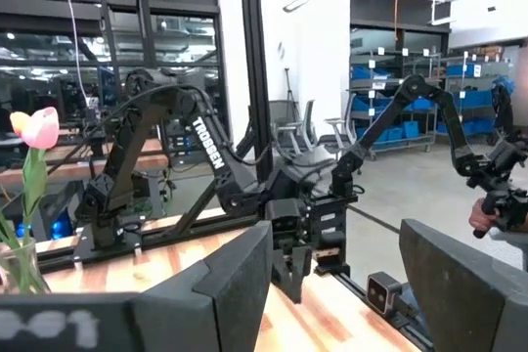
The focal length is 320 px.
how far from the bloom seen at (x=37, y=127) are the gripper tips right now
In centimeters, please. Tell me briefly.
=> Right now, the bloom seen at (x=37, y=127) is 39.5 centimeters from the gripper tips.
